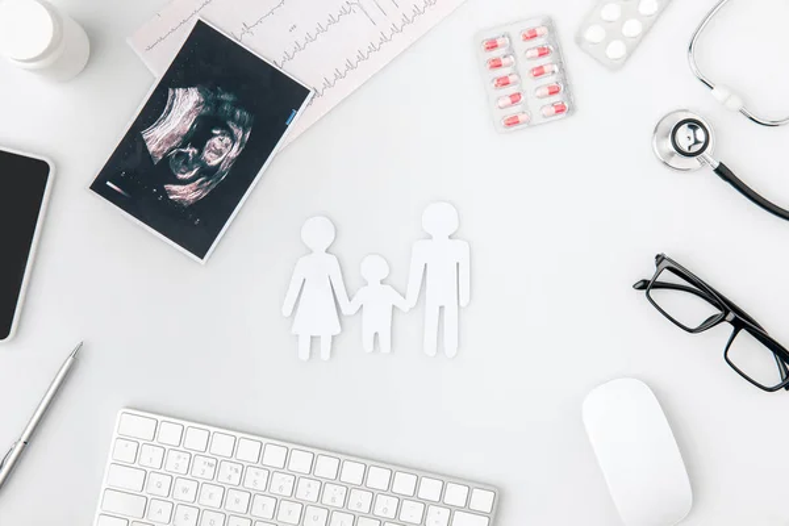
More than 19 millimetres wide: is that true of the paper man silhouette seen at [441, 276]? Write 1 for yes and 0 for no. 1
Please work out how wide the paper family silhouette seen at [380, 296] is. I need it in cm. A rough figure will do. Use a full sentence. Edge to edge, the paper family silhouette seen at [380, 296] spans 14 centimetres.
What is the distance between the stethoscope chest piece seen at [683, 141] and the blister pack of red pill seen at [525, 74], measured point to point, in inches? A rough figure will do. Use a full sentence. The stethoscope chest piece seen at [683, 141] and the blister pack of red pill seen at [525, 74] sit about 5 inches from each other.
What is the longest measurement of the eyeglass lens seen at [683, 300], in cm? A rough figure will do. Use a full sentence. At its longest, the eyeglass lens seen at [683, 300] measures roughly 5 centimetres.
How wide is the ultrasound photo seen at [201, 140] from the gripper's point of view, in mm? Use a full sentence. Side to side, the width of the ultrasound photo seen at [201, 140] is about 95 millimetres.
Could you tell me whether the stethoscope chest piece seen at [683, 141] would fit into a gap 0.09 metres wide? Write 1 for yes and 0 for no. 1
